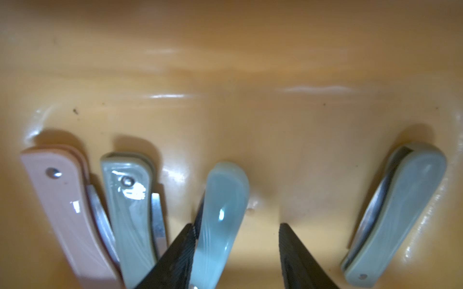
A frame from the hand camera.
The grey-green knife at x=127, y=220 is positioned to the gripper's left.
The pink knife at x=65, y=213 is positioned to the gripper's left.
